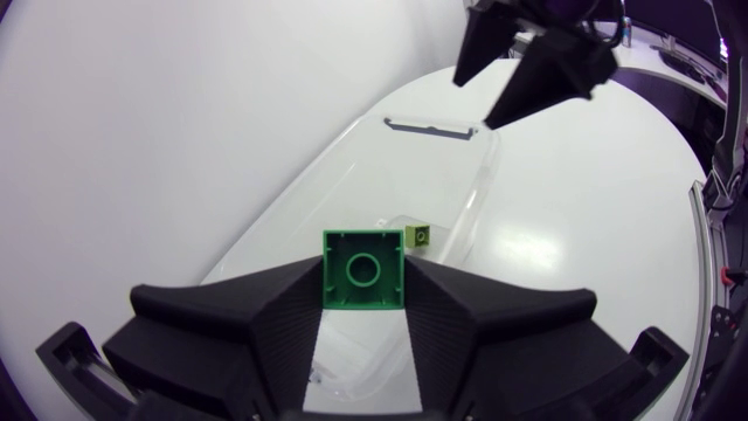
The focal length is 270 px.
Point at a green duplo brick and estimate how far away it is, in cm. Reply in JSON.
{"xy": [364, 269], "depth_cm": 10.2}
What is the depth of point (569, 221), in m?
0.317
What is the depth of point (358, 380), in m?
0.130
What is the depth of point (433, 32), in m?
0.941
